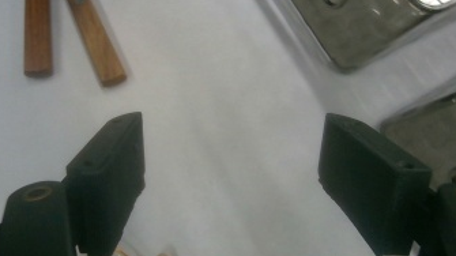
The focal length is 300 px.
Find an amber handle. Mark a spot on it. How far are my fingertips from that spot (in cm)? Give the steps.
Where the fingertips would meet: at (228, 129), depth ~ 11.2 cm
Amber handle: at (38, 67), depth ~ 18.1 cm
Forward = object depth - fingertip depth = 18.1 - 11.2 = 6.9 cm
Right of the fingertips ~ -11.1 cm
Down from the fingertips ~ -3.4 cm
Distance = sqrt(forward**2 + right**2 + down**2) = sqrt(6.9**2 + (-11.1)**2 + (-3.4)**2) = 13.5 cm
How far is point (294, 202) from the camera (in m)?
0.18
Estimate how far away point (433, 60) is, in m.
0.21
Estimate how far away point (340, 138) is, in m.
0.09
